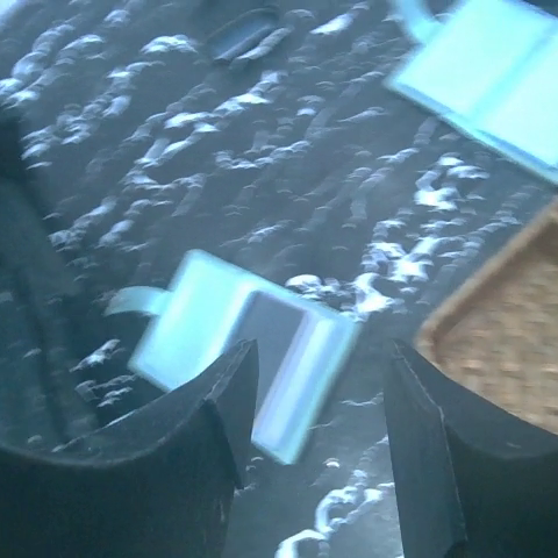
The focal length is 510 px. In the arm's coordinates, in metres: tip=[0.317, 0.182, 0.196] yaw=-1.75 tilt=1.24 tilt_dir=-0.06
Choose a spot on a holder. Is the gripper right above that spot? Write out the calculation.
Holder: at (193, 320)
Going straight down, the gripper lands at: (421, 409)
Offset right in the image ~ -0.165 m
Offset up in the image ~ 0.073 m
Image right, in the arm's axes = (cos(yaw), sin(yaw)) = (cos(-1.75), sin(-1.75)) = (-0.178, -0.984)
Image up, in the arm's axes = (-sin(yaw), cos(yaw)) = (0.984, -0.178)
Move = offset right * image right + offset up * image up = -0.165 * (-0.178, -0.984) + 0.073 * (0.984, -0.178) = (0.101, 0.149) m
New position = tip + move = (0.317, 0.182) + (0.101, 0.149) = (0.418, 0.331) m
Distance to move = sqrt(0.101**2 + 0.149**2) = 0.180 m
Lined up (within 0.02 m)? 0.180 >= 0.02, so no
